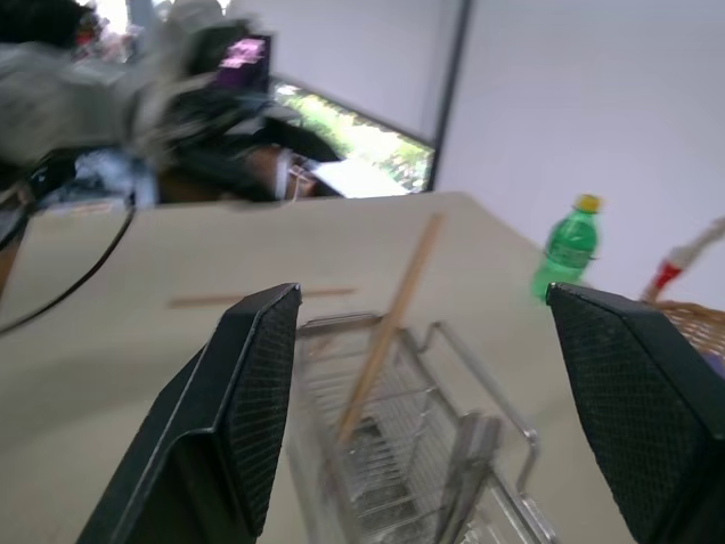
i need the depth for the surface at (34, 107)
Looks like 10 inches.
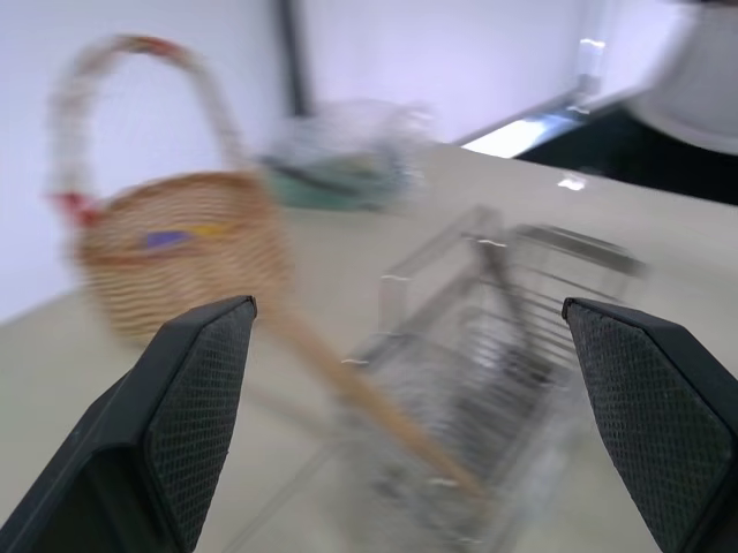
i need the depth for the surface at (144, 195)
Looks like 21 inches.
